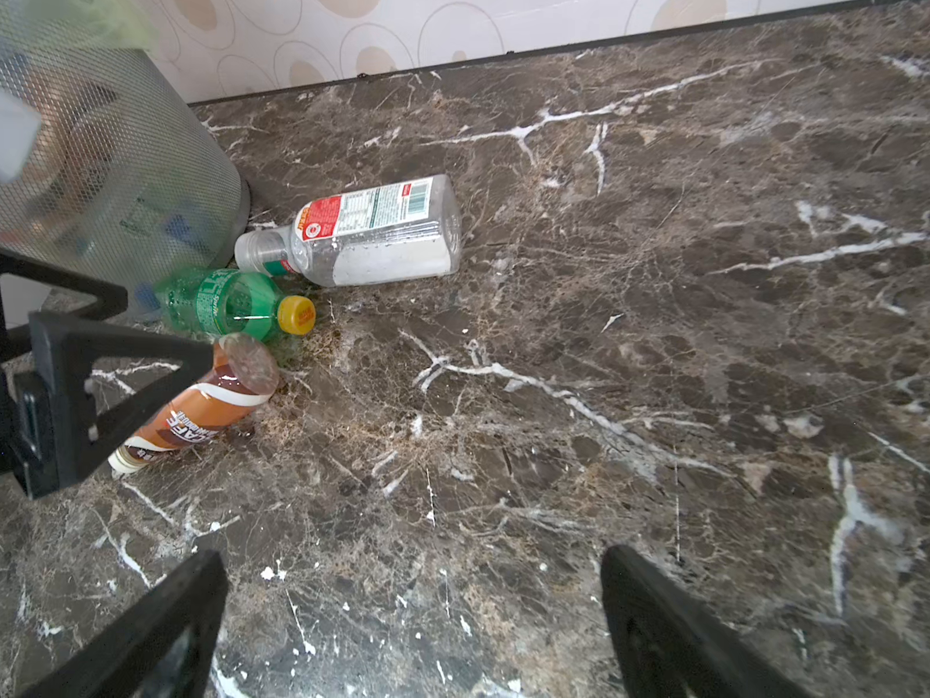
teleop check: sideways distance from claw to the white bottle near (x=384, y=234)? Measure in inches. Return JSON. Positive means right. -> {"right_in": -0.9}
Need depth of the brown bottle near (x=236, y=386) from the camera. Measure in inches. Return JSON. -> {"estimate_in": 11.5}
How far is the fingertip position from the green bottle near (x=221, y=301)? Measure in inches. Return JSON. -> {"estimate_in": 11.4}
